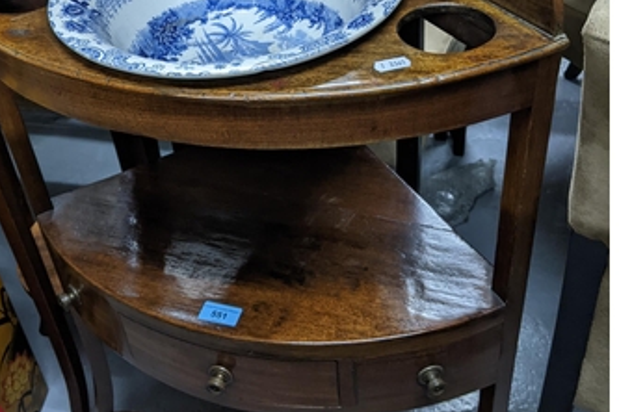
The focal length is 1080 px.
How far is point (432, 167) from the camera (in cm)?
178.8
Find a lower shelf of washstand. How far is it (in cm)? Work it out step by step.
Location: (277, 281)
Opposite edges: (39, 229), (500, 329)
Size in pixels = sqrt((500 - 39)**2 + (329 - 229)**2) = 472 px
True size ~ 47.4 cm
Distance from the camera = focal length * true size / size in pixels = 1080 * 47.4 / 472 = 108.5 cm
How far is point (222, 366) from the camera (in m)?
1.048
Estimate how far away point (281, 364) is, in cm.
102.7
